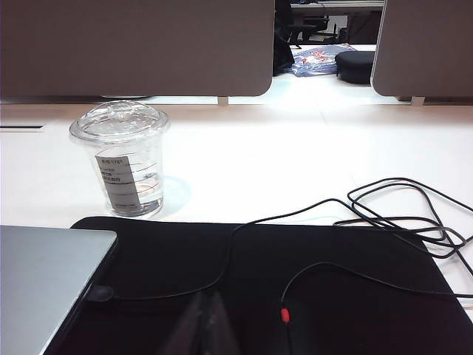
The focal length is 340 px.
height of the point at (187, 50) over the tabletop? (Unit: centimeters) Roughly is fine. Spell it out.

eleven centimetres

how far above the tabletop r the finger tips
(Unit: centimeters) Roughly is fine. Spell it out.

fifteen centimetres

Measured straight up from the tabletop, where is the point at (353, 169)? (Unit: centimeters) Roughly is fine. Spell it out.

zero centimetres

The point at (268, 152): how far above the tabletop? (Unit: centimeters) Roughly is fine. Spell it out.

zero centimetres

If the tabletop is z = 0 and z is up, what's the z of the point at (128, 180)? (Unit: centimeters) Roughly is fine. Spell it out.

six centimetres

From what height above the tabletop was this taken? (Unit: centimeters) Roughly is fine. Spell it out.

twenty-three centimetres

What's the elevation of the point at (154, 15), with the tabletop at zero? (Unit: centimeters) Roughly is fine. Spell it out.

eighteen centimetres

